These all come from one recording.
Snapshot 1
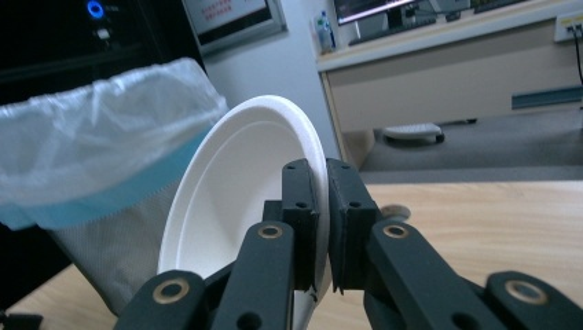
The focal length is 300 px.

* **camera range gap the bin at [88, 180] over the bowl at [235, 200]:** 4.2 centimeters
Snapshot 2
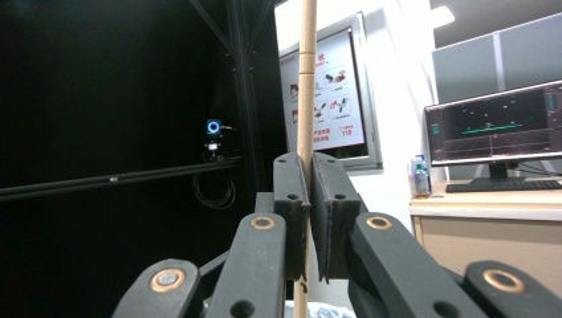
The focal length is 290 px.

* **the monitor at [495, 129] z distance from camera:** 145.5 centimeters
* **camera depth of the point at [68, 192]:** 106.6 centimeters
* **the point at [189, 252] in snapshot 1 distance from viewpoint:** 19.7 centimeters
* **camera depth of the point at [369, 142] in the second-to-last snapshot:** 207.1 centimeters
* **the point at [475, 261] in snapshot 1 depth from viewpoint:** 31.8 centimeters
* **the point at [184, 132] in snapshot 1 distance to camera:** 28.1 centimeters
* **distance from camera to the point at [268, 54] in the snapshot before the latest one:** 161.7 centimeters
